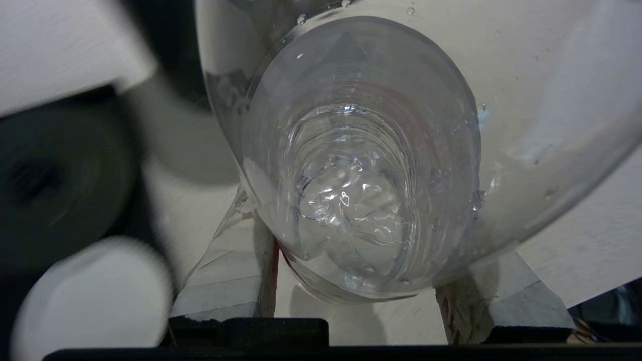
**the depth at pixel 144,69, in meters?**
roughly 0.317 m

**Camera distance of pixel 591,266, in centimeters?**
roughly 28.3 cm

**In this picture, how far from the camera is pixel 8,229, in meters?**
roughly 0.240 m

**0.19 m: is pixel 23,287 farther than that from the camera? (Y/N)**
Y

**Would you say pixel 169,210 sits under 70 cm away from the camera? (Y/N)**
Y

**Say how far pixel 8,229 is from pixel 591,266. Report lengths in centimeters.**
roughly 47.6 cm

